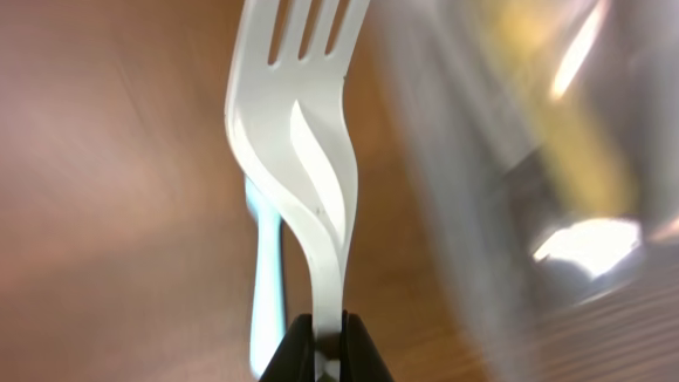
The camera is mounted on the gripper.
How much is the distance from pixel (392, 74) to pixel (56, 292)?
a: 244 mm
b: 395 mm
a
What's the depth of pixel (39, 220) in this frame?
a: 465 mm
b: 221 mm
b
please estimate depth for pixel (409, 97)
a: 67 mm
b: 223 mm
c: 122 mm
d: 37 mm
b
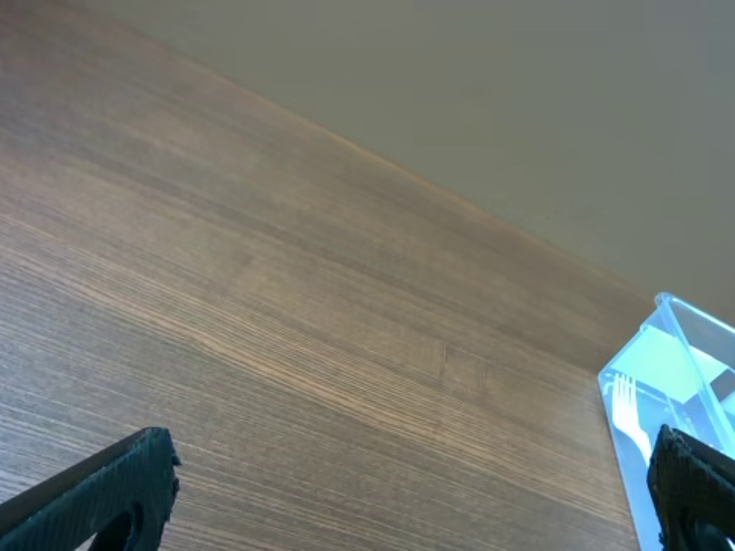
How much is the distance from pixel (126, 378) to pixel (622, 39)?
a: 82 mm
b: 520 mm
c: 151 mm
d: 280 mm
b
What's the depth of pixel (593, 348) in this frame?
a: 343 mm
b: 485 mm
b
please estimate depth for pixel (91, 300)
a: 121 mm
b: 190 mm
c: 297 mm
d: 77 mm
c
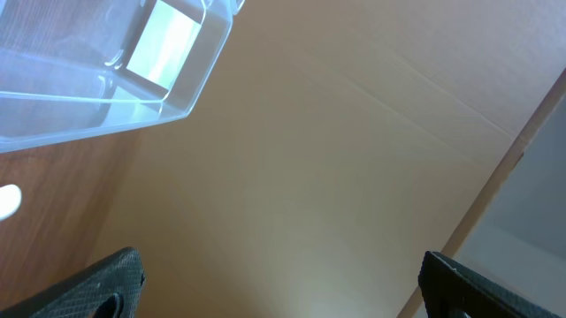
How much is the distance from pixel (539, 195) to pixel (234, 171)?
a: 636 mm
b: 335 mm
a
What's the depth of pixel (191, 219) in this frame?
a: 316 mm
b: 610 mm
b
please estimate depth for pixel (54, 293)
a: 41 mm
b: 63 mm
b
